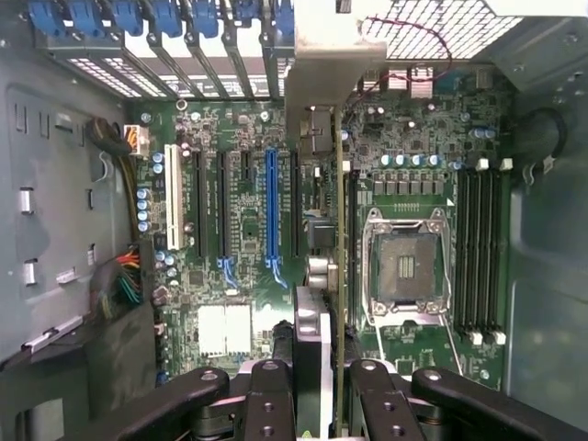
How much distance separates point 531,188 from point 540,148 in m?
0.03

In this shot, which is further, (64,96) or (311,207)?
(311,207)

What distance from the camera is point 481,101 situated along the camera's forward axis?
30.6 centimetres

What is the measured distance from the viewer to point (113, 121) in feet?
0.92

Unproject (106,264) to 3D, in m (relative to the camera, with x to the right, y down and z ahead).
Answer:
(-0.134, 0.028, 0.257)

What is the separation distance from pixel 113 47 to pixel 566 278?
32.3cm

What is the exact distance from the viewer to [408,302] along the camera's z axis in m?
0.31

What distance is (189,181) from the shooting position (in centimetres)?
30.6

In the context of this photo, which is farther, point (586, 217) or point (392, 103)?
point (392, 103)

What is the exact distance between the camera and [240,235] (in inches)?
12.21

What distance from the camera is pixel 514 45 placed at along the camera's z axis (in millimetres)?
230

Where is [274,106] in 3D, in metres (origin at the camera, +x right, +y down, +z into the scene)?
(-0.016, -0.100, 0.304)

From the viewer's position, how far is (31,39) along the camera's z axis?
0.19m

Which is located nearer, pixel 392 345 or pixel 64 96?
pixel 64 96

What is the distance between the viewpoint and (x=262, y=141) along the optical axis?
305mm

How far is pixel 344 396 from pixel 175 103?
273 millimetres

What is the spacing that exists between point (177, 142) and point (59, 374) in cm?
19.0
